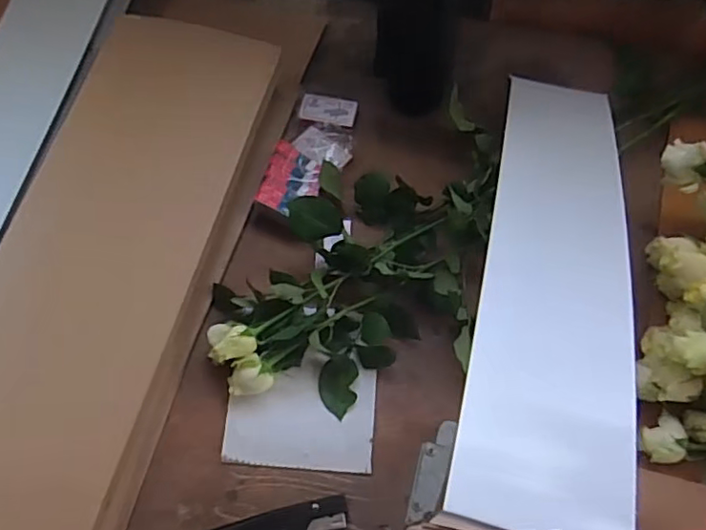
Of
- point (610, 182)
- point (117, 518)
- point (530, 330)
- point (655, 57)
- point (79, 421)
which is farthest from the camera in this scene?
point (655, 57)

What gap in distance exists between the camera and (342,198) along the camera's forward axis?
707 mm

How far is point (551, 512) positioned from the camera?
14.92 inches

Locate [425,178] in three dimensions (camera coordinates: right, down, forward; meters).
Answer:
(0.083, -0.099, 0.718)

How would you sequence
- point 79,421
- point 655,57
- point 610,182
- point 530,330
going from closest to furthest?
1. point 530,330
2. point 610,182
3. point 79,421
4. point 655,57

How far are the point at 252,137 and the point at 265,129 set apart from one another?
0.037 meters

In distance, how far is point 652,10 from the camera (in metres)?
0.758

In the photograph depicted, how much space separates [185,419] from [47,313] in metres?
0.212

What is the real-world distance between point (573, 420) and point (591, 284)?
132 mm

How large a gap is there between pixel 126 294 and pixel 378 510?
0.413 metres

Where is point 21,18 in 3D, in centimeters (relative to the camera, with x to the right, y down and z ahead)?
(-44.6, -32.5, 81.6)

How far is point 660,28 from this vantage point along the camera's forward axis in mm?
758

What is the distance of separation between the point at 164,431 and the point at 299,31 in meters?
0.538

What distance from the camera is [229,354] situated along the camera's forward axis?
592 millimetres

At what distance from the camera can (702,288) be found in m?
0.588

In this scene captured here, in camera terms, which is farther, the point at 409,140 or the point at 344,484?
the point at 409,140

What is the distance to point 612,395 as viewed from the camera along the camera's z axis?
0.433 meters

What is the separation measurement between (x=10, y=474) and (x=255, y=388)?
0.903 ft

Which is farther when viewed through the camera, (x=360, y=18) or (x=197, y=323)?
(x=360, y=18)

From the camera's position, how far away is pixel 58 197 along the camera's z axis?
69.2 cm

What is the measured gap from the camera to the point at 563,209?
56.9cm

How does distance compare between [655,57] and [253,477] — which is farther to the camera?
[655,57]

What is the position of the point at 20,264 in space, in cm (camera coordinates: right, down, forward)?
(-37.0, 0.1, 65.3)
